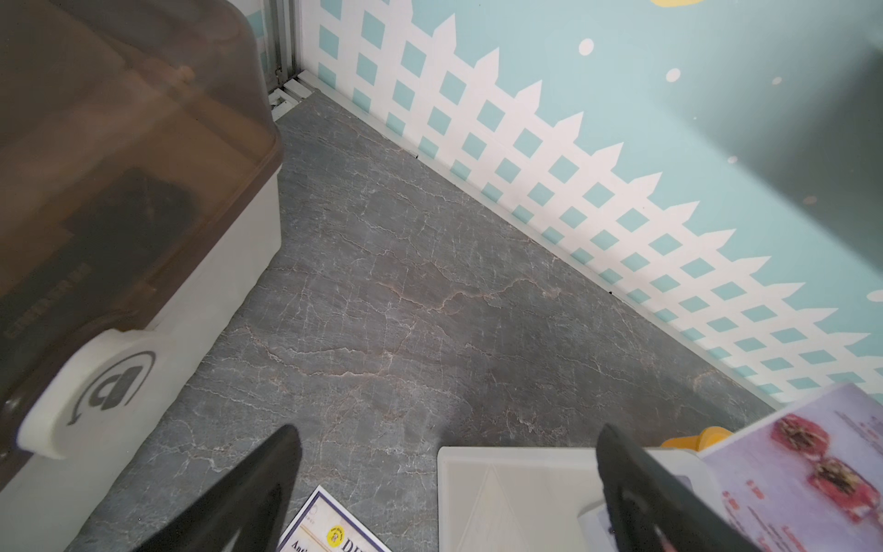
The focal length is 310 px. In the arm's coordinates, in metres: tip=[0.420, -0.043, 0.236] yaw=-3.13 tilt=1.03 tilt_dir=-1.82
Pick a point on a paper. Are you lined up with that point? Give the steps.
Paper: pixel (323, 527)
Where the gripper would land if lowered straight down: (347, 448)
Error right in the image ≈ -0.012 m
Error up in the image ≈ -0.051 m
Image right, in the arm's axes = (cos(yaw), sin(yaw)) = (cos(-3.13), sin(-3.13)) = (-1.000, -0.012)
Image up, in the arm's axes = (-sin(yaw), cos(yaw)) = (0.012, -1.000)
Move = error right × image right + error up × image up = -0.012 × (-1.000, -0.012) + (-0.051) × (0.012, -1.000) = (0.011, 0.051) m
Goal = tip + move = (0.420, -0.043) + (0.011, 0.051) = (0.431, 0.008) m
Length of the move = √(0.011² + 0.051²) = 0.052 m
Lined up (within 0.02 m)? 0.052 ≥ 0.02, so no
